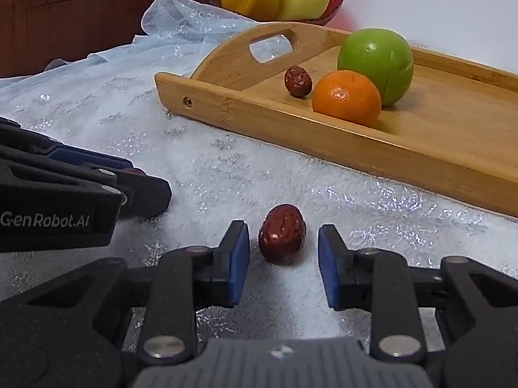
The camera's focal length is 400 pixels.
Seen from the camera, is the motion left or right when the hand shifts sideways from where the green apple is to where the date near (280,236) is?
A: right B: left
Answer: B
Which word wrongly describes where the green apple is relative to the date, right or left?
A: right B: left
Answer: B
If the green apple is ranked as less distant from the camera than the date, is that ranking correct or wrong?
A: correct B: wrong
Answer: B
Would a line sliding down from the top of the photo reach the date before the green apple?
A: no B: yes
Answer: A
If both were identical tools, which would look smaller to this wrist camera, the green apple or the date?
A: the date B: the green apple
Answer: B
